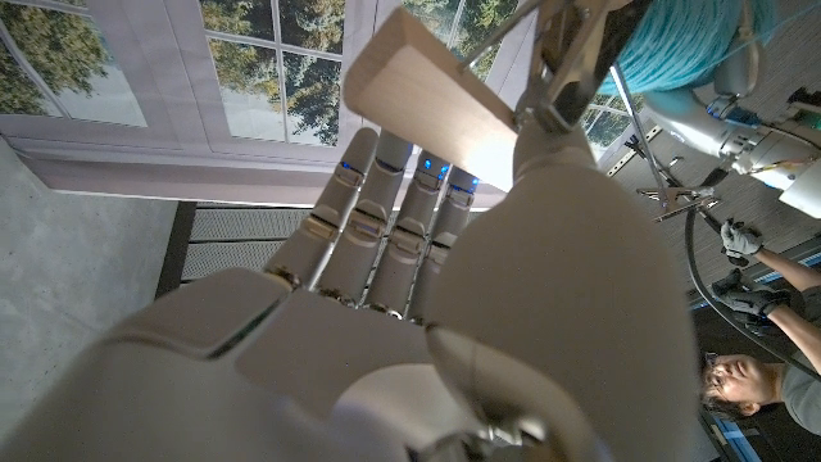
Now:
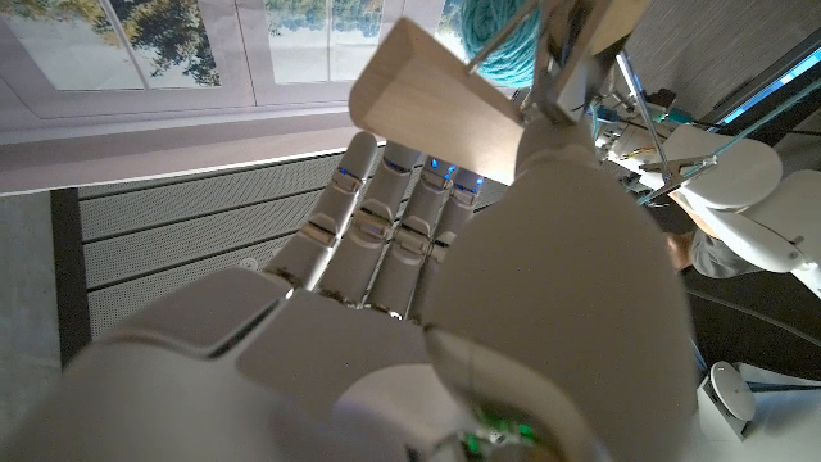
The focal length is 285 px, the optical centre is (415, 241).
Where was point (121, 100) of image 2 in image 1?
[266, 147]
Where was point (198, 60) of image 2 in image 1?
[326, 127]
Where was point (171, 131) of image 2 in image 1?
[290, 173]
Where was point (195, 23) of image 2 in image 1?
[334, 103]
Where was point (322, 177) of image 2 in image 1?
hidden
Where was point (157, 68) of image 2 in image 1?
[297, 129]
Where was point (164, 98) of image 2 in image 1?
[295, 149]
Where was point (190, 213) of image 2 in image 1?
[272, 235]
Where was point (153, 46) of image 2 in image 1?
[300, 115]
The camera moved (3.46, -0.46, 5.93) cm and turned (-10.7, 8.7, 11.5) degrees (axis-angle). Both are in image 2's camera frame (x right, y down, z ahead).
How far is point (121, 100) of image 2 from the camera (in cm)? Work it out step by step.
Same point in image 1: (266, 147)
Lens distortion: small, but non-square pixels can throw off triangulation
Estimated depth ≈ 52.5 cm
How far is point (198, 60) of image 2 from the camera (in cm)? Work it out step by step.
Same point in image 1: (326, 127)
Lens distortion: small, but non-square pixels can throw off triangulation
Estimated depth ≈ 53.0 cm
